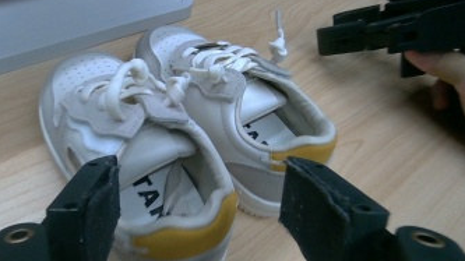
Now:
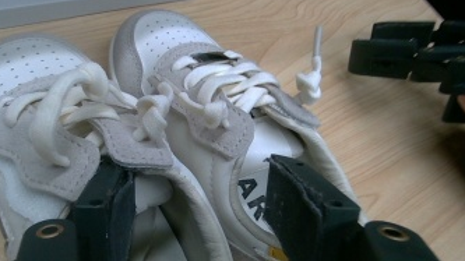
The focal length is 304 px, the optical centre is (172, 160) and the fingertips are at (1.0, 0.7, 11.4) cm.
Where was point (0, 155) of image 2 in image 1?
[78, 120]
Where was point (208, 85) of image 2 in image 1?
[209, 59]
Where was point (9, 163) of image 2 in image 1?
[84, 125]
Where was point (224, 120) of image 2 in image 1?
[223, 76]
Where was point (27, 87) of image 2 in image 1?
[91, 81]
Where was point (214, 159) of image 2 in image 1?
[221, 104]
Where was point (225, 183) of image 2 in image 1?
[231, 117]
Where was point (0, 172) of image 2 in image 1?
[78, 130]
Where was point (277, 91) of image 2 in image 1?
[257, 58]
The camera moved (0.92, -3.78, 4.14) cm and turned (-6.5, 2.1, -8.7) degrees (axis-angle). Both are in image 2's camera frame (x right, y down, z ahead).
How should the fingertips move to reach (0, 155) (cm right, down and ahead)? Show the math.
Match in image 1: (78, 120)
Lens distortion: small
Corrected for the turn = (78, 120) rotated by (6.5, -2.1, 8.7) degrees = (73, 68)
Parallax in y = 68 − 155 = -87 px
Pixels from centre = 68 − 160 = -92 px
Depth = (focal length × move down − pixels from centre × move ahead) ÷ parallax = (304 × (-3.78) − (-92) × 4.14) ÷ (-87) = (-1149.12 − (-380.88)) ÷ (-87) = -768.24 ÷ (-87) = 8.8 cm
Right of the camera = (x − centre x) × depth ÷ focal length = (0 − 172) × 8.8 ÷ 304 = -5.0 cm
Down from the camera = (y − centre y) × depth ÷ focal length = (155 − 160) × 8.8 ÷ 304 = -0.1 cm
From the fingertips = (right, down, depth) − fingertips = (-5.0, -0.1, 8.8) − (1.0, 0.7, 11.4) = (-6.0, -0.8, -2.6) cm
Would closing now pinch that exact spot? no
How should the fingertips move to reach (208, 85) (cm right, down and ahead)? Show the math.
Match in image 1: (209, 59)
Lens distortion: small
Corrected for the turn = (209, 59) rotated by (6.5, -2.1, 8.7) degrees = (217, 26)
Parallax in y = 26 − 85 = -59 px
Pixels from centre = 26 − 160 = -134 px
Depth = (focal length × move down − pixels from centre × move ahead) ÷ parallax = (304 × (-3.78) − (-134) × 4.14) ÷ (-59) = (-1149.12 − (-554.76)) ÷ (-59) = -594.36 ÷ (-59) = 10.1 cm
Right of the camera = (x − centre x) × depth ÷ focal length = (208 − 172) × 10.1 ÷ 304 = 1.2 cm
Down from the camera = (y − centre y) × depth ÷ focal length = (85 − 160) × 10.1 ÷ 304 = -2.5 cm
From the fingertips = (right, down, depth) − fingertips = (1.2, -2.5, 10.1) − (1.0, 0.7, 11.4) = (0.2, -3.2, -1.3) cm
Would closing now pinch that exact spot? no
